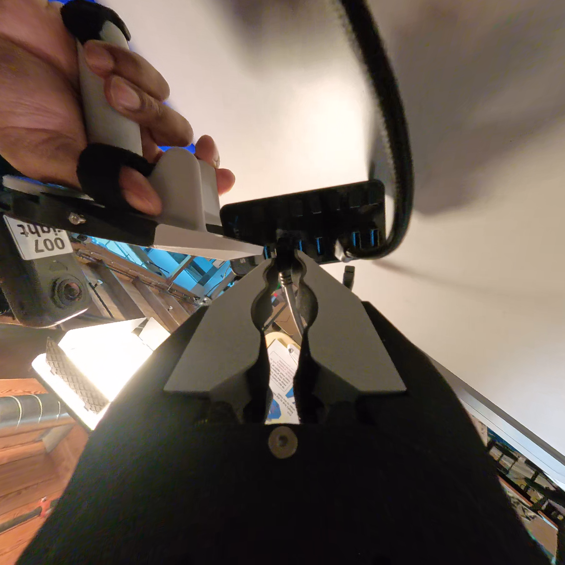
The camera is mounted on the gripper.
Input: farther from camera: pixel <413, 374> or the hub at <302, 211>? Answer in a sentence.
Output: The hub at <302, 211> sits farther back.
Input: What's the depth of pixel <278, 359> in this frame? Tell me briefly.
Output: Around 57.1cm.
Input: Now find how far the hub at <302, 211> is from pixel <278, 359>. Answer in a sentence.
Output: They're about 47.6cm apart.
